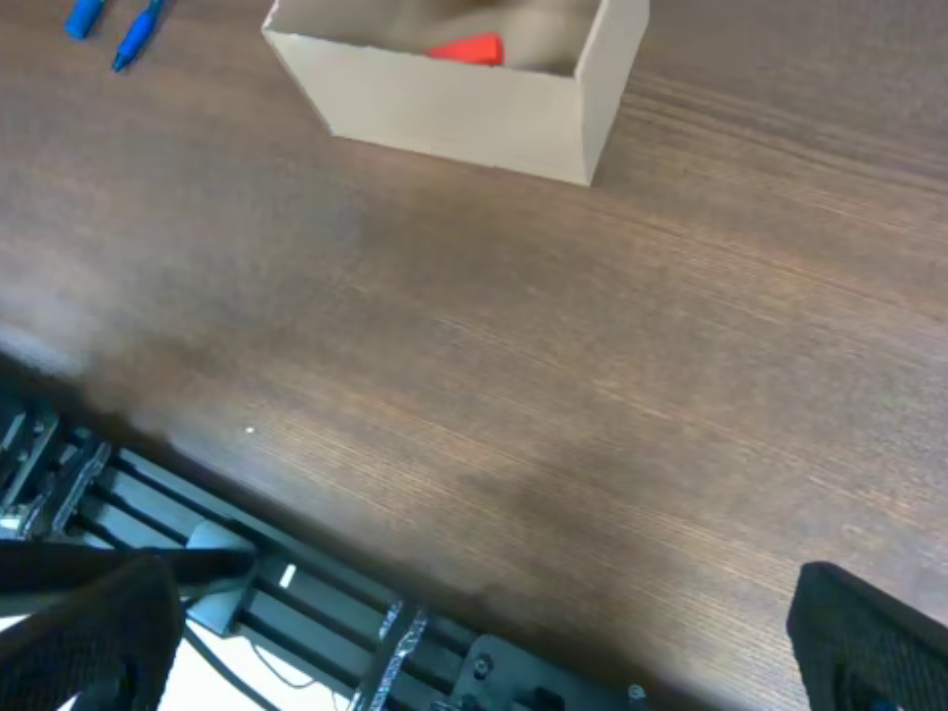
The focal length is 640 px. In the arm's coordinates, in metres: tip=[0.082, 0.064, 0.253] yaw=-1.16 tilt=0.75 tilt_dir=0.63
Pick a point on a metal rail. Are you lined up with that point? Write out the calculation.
Metal rail: at (257, 595)
Going straight down, the gripper lands at: (586, 560)
Offset right in the image ~ -0.183 m
Offset up in the image ~ -0.021 m
Image right, in the arm's axes = (cos(yaw), sin(yaw)) = (cos(-1.16), sin(-1.16)) = (0.399, -0.917)
Image up, in the arm's axes = (-sin(yaw), cos(yaw)) = (0.917, 0.399)
Move = offset right * image right + offset up * image up = -0.183 * (0.399, -0.917) + (-0.021) * (0.917, 0.399) = (-0.092, 0.159) m
Target = tip + move = (0.082, 0.064) + (-0.092, 0.159) = (-0.010, 0.223) m
Length of the move = sqrt((-0.092)**2 + 0.159**2) = 0.184 m
Lined up (within 0.02 m)? 0.184 >= 0.02, so no
